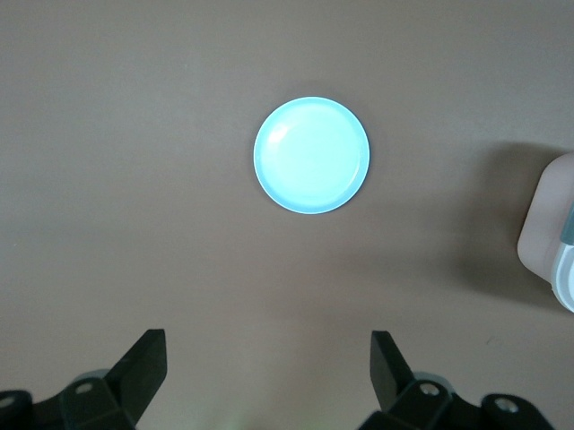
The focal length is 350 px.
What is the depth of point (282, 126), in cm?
56.1
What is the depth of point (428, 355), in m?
0.617
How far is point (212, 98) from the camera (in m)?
0.569
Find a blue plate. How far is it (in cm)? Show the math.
Position in the image: (311, 143)
Opposite edges: (311, 97), (311, 213)
Apparent span = 213 - 97 = 116 px
Physical span ≈ 18.5 cm
Distance = focal length × physical span / apparent span = 350 × 18.5 / 116 = 55.8 cm
